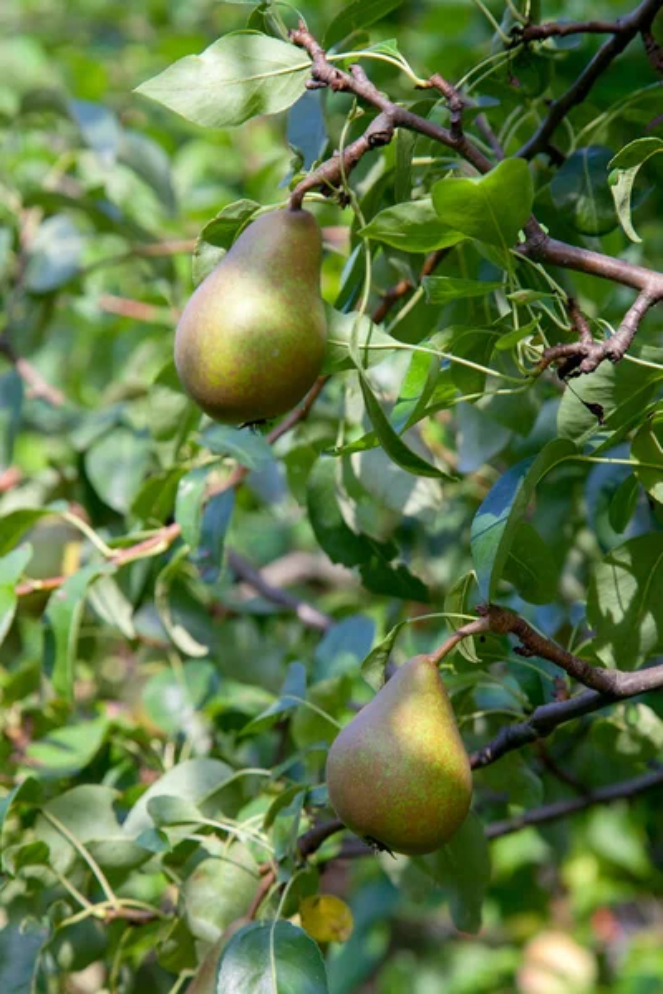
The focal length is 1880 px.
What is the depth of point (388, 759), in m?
0.759
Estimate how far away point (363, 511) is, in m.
1.046
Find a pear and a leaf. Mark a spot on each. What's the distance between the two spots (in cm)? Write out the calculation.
Pear: pixel (256, 323), depth ≈ 76.8 cm
Leaf: pixel (232, 80), depth ≈ 80.7 cm
Gap in the image plane ≈ 10.9 cm
Depth gap = 80.7 − 76.8 = 3.9 cm
Straight-line distance = √(gap in the image plane² + depth gap²) = √(10.9² + 3.9²) = 11.6 cm
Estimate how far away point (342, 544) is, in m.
1.076
